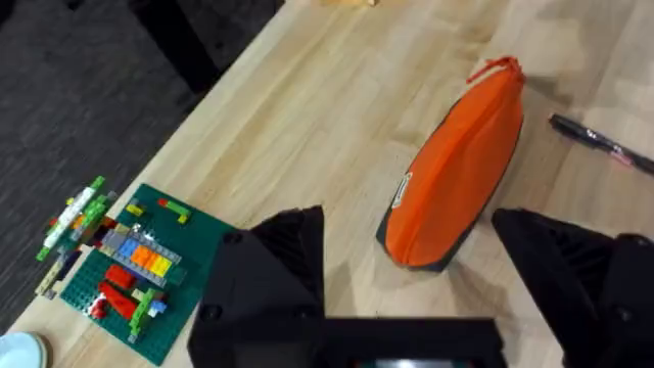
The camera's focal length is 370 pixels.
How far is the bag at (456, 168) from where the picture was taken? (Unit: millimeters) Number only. 332
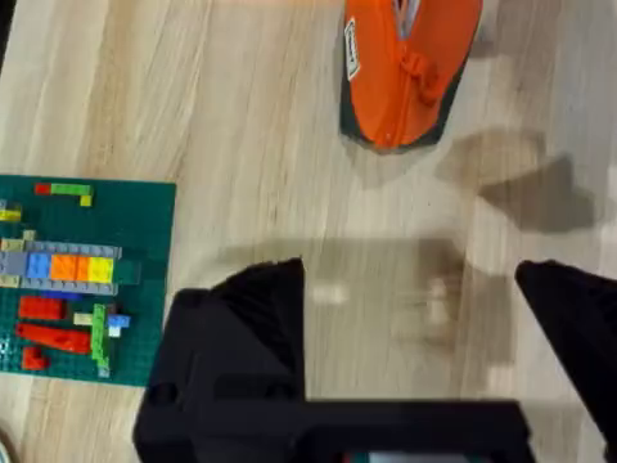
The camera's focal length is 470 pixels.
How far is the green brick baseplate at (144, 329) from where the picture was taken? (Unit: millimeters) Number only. 365
